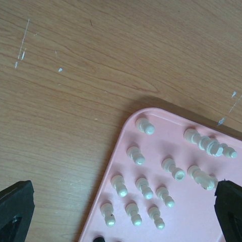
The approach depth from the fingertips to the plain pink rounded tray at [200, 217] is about 0.127 metres.
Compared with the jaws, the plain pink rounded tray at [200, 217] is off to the right.
